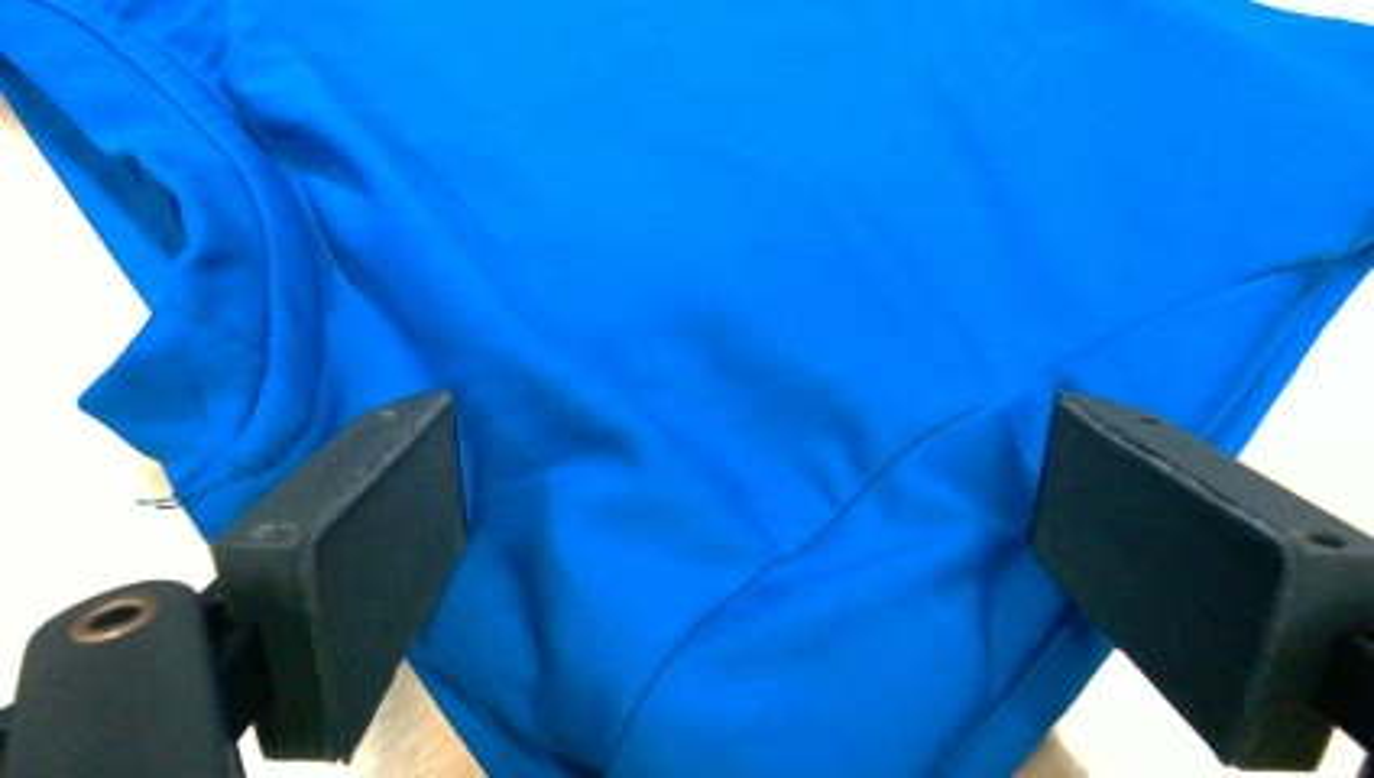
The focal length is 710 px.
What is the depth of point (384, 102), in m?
0.144
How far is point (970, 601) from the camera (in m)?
0.098
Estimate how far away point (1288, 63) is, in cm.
13.1
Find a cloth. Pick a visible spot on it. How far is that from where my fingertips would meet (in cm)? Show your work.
Where the fingertips would meet: at (741, 429), depth ≈ 11.2 cm
Cloth: at (779, 209), depth ≈ 13.0 cm
Forward = object depth − fingertip depth = 13.0 − 11.2 = 1.8 cm
Right of the fingertips ≈ 0.8 cm
Down from the fingertips ≈ -4.0 cm
Straight-line distance = √(forward² + right² + down²) = √(1.8² + 0.8² + (-4.0)²) = 4.5 cm
